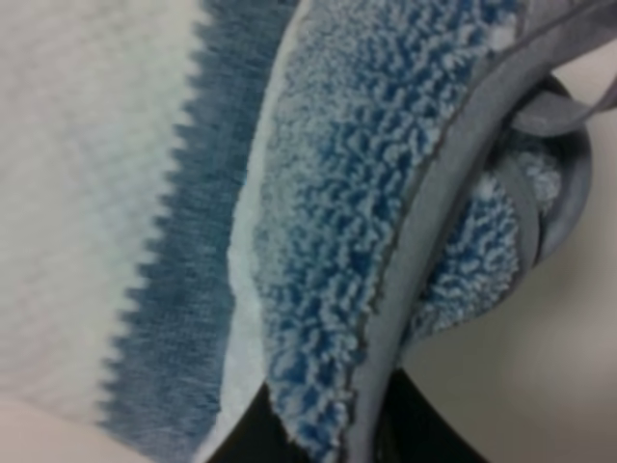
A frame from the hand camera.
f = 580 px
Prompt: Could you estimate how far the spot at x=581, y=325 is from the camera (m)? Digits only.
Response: 0.230

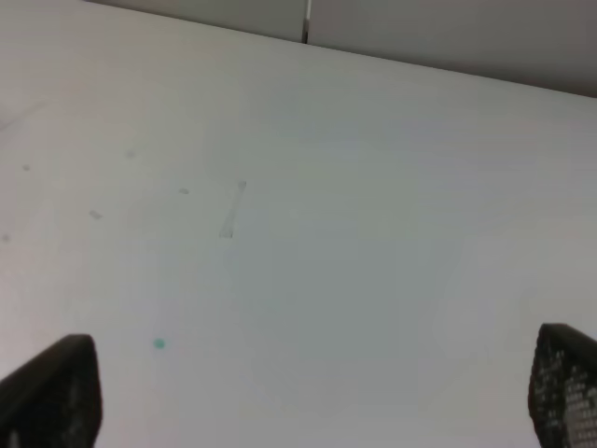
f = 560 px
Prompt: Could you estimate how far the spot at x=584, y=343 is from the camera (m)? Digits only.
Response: 0.106

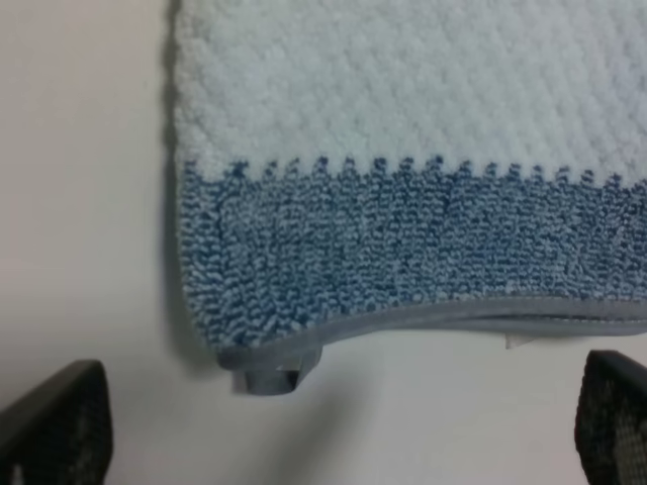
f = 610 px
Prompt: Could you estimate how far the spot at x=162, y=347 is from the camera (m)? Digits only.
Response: 0.169

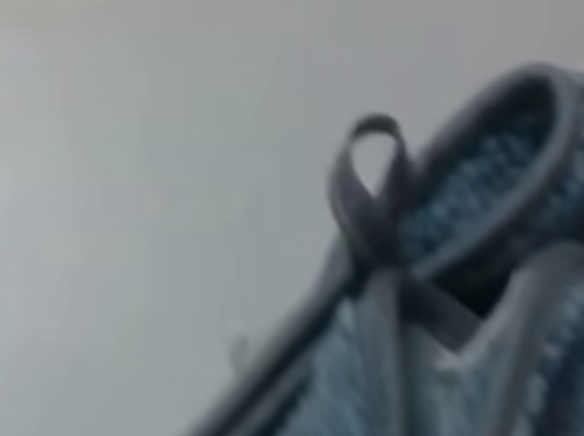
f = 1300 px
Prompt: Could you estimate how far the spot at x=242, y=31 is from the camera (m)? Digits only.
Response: 0.310

